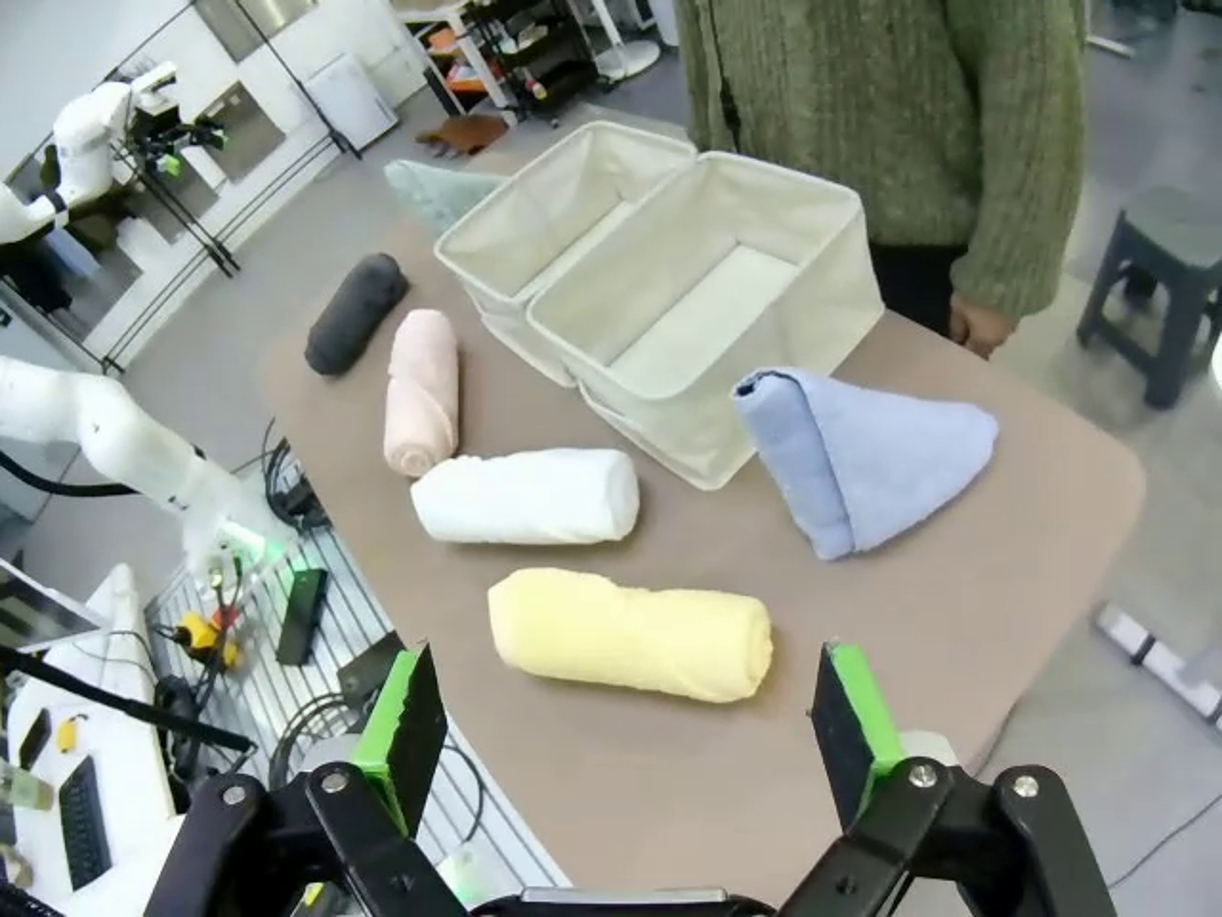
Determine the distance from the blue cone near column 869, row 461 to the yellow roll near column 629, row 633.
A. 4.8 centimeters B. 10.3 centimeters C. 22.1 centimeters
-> C.
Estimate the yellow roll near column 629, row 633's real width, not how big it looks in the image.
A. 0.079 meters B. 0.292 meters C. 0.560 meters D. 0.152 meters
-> A.
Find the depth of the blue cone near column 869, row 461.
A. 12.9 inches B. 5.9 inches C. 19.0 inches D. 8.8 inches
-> C.
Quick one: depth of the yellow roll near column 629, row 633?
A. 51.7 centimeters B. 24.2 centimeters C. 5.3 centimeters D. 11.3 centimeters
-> A.
